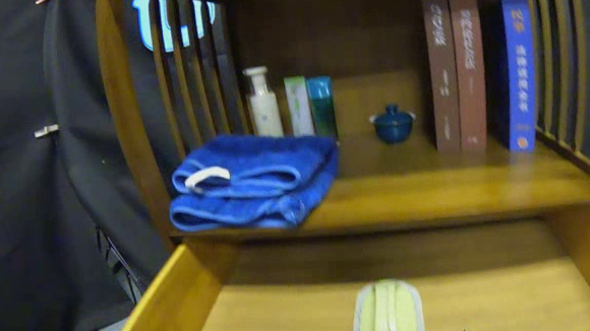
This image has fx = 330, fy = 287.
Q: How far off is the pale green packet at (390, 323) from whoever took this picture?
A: Depth: 27.7 cm.
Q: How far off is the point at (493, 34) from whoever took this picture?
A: Depth: 39.7 cm.
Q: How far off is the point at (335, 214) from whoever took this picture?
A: Depth: 35.3 cm.
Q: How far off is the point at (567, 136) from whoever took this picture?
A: Depth: 35.6 cm.
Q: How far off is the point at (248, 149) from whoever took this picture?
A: Depth: 44.9 cm.
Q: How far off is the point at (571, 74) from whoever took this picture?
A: Depth: 32.3 cm.
